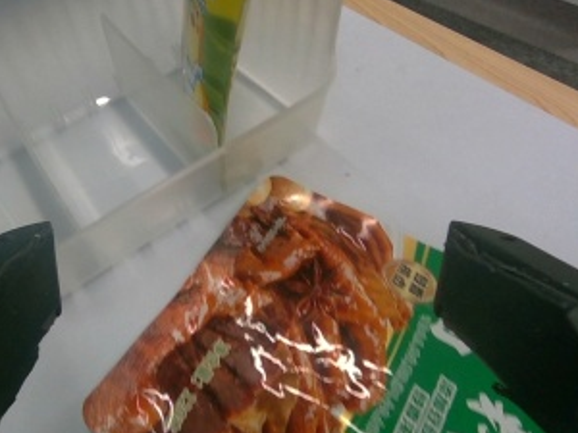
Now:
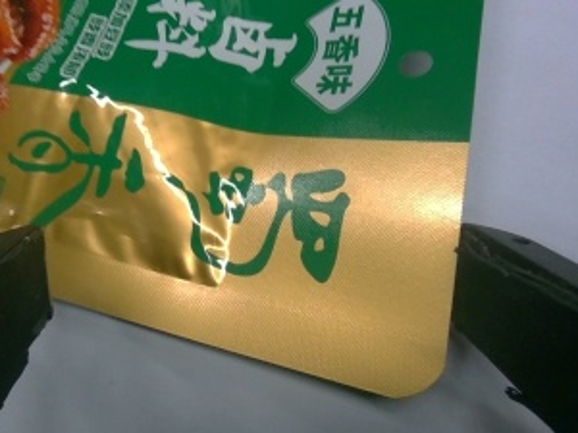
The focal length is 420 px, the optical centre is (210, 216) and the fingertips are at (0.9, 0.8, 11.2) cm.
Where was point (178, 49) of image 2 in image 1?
out of view
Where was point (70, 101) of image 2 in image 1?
out of view
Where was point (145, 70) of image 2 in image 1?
out of view
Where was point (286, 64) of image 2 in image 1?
out of view
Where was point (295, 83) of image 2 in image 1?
out of view
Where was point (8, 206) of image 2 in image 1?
out of view
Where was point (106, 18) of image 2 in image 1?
[429, 396]
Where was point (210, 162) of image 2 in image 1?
out of view
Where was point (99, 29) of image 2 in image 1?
[422, 406]
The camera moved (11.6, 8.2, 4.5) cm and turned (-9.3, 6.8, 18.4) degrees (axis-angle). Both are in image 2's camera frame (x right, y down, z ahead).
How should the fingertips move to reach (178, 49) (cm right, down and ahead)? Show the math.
In image 1: out of view, so can't triangulate
Depth ≈ 12.9 cm
Right of the camera = (x − centre x) × depth / focal length = (178 − 210) × 12.9 / 420 = -1.0 cm
Down from the camera = (y − centre y) × depth / focal length = (49 − 216) × 12.9 / 420 = -5.1 cm
Offset = (right, down, depth) − fingertips = (-1.0, -5.1, 12.9) − (0.9, 0.8, 11.2) = (-1.9, -5.9, 1.7) cm
Would closing now pinch that exact spot? no
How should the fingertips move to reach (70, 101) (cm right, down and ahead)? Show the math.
In image 1: out of view, so can't triangulate
Depth ≈ 12.7 cm
Right of the camera = (x − centre x) × depth / focal length = (70 − 210) × 12.7 / 420 = -4.2 cm
Down from the camera = (y − centre y) × depth / focal length = (101 − 216) × 12.7 / 420 = -3.5 cm
Offset = (right, down, depth) − fingertips = (-4.2, -3.5, 12.7) − (0.9, 0.8, 11.2) = (-5.1, -4.3, 1.5) cm
Would closing now pinch that exact spot? no
